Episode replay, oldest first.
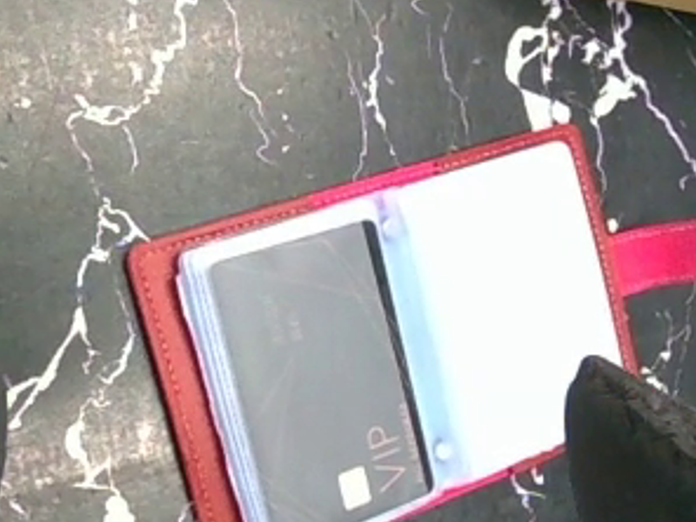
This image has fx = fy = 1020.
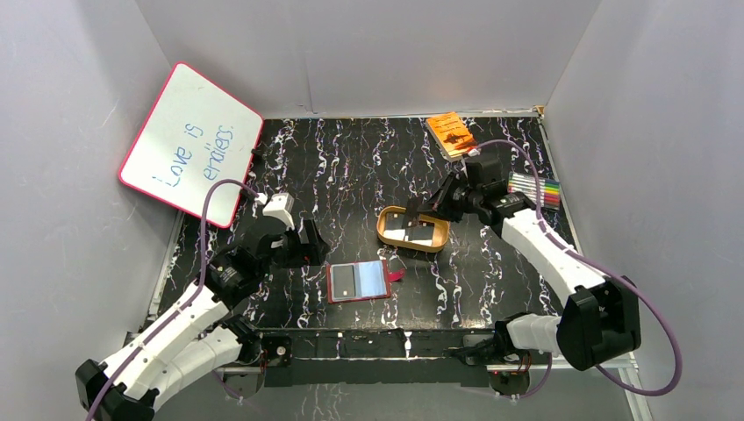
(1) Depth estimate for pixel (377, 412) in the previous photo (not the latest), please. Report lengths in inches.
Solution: I'd estimate 11.8 in.
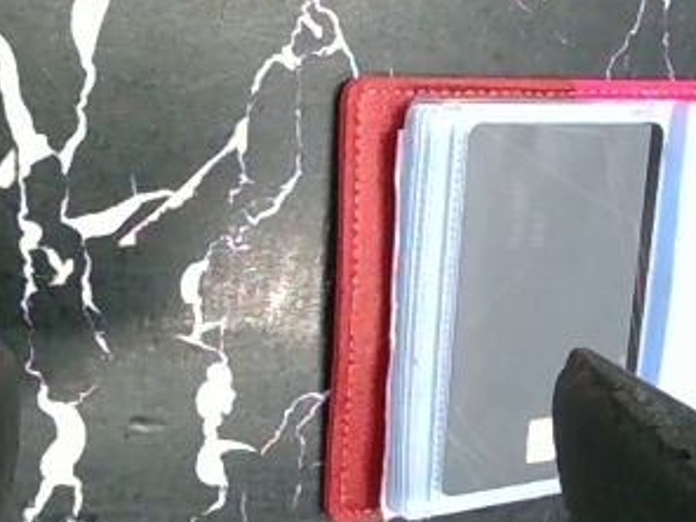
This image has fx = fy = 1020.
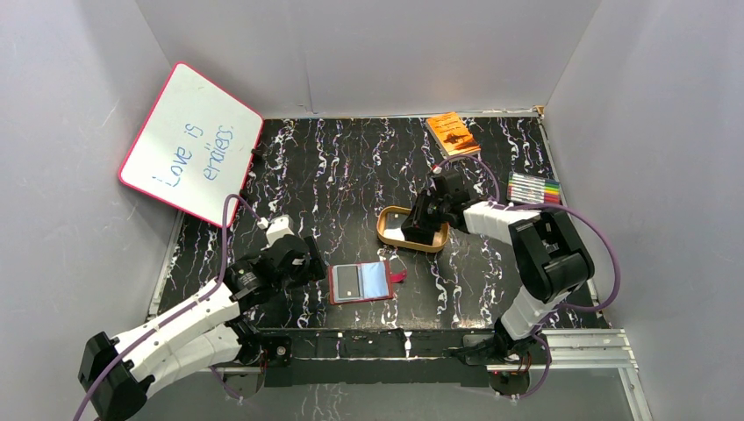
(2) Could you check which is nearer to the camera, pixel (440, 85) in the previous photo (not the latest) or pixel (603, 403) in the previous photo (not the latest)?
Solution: Pixel (603, 403) in the previous photo (not the latest), it seems.
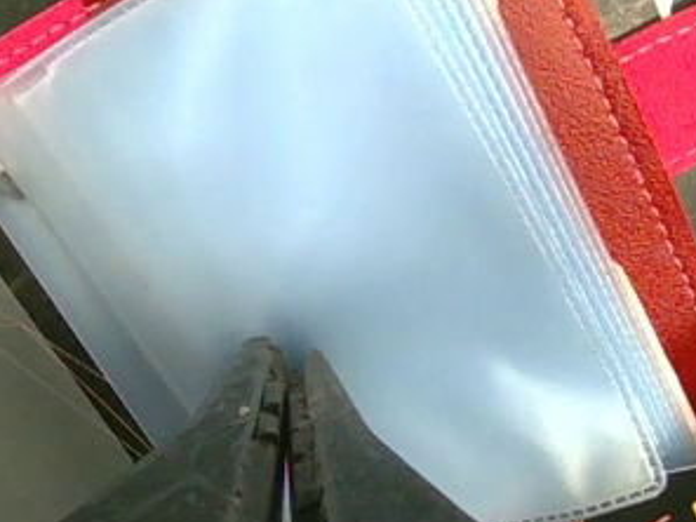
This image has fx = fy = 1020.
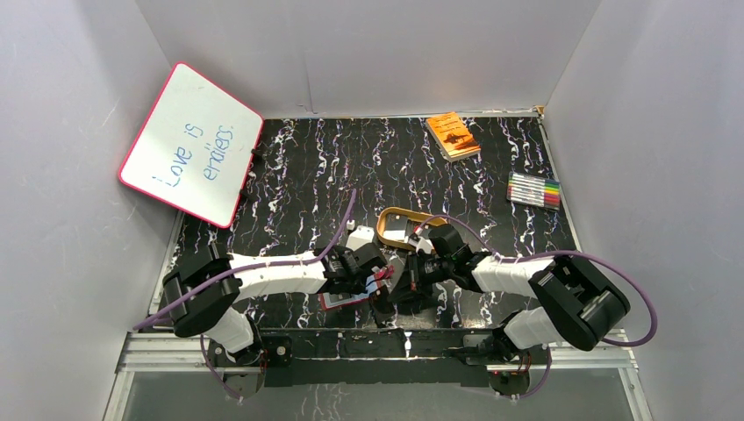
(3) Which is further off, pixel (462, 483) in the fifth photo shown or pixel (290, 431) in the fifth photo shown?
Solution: Pixel (462, 483) in the fifth photo shown is farther.
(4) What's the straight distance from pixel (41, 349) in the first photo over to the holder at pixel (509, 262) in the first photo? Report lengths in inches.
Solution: It comes to 5.7 in.
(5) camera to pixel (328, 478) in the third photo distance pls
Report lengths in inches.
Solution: Its depth is about 9.3 in.
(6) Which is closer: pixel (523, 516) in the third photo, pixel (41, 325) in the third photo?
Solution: Pixel (41, 325) in the third photo is in front.
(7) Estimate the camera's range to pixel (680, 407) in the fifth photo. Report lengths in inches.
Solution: Looks like 5.7 in.
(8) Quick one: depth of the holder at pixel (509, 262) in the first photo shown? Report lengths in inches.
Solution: Roughly 12.7 in from the viewpoint.
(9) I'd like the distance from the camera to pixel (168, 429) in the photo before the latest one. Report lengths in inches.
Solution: It's about 5.9 in away.
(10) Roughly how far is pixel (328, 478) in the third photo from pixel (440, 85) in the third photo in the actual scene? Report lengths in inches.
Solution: Close to 3.7 in.
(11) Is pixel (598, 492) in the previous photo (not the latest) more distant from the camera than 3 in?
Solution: yes
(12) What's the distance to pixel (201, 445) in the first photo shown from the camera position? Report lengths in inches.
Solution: About 11.2 in from the camera.
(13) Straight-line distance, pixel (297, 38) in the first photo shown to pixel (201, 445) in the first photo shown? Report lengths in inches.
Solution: Close to 4.8 in.
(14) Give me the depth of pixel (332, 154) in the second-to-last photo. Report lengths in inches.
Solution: Roughly 5.3 in from the viewpoint.
